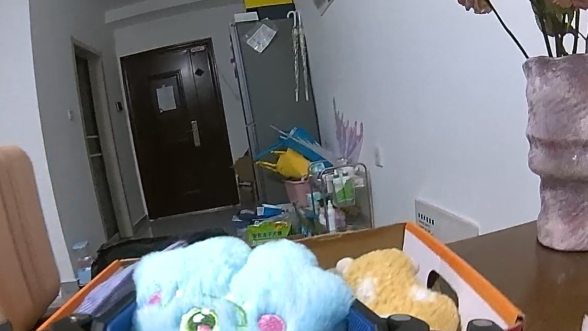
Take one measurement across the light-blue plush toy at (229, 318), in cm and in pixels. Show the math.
Real size ≈ 6.8 cm
Endpoints: (134, 315), (345, 323)
Apparent size = √((345 − 134)² + (323 − 315)²) = 211 px
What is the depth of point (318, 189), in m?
2.06
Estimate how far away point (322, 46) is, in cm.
226.6
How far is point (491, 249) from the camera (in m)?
0.42
